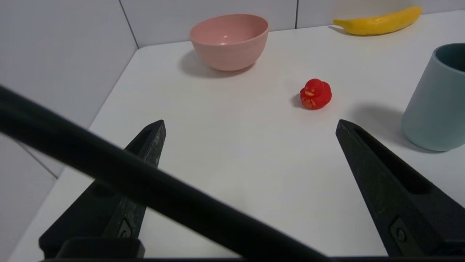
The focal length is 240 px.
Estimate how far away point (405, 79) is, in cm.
38.0
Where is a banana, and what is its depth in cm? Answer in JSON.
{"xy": [385, 24], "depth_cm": 48.2}
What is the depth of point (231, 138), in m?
0.33
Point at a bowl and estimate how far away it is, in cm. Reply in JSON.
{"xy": [228, 37], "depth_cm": 51.0}
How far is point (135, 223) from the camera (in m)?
0.08
